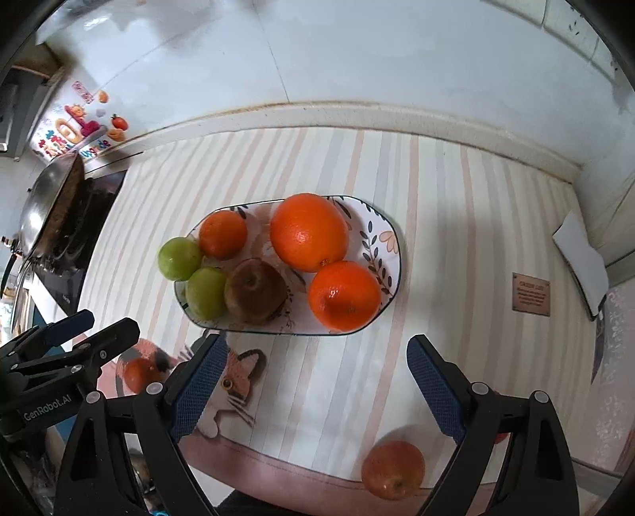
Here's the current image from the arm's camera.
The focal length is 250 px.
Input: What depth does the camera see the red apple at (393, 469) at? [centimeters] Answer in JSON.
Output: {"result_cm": 14.4}
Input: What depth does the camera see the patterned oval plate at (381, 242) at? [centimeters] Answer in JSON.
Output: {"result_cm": 25.8}
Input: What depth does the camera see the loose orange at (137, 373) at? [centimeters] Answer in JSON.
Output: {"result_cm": 22.2}
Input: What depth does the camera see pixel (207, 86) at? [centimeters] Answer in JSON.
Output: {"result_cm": 31.2}
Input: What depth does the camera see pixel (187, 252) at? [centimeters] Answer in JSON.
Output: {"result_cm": 24.6}
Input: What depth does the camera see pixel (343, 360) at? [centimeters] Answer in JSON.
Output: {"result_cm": 23.9}
